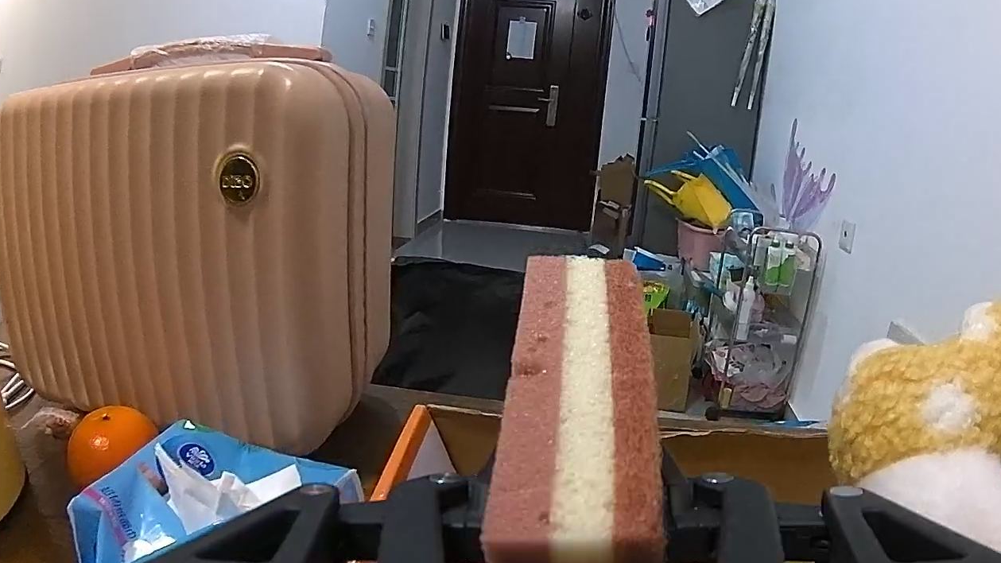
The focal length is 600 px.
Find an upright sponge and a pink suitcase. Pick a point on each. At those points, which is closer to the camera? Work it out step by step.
Upright sponge: pixel (578, 410), depth ≈ 11.4 cm
Pink suitcase: pixel (181, 252), depth ≈ 27.3 cm
Depths: 11.4 < 27.3
Closer: upright sponge
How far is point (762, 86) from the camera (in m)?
2.67
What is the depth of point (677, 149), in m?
2.79
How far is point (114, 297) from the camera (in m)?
0.28
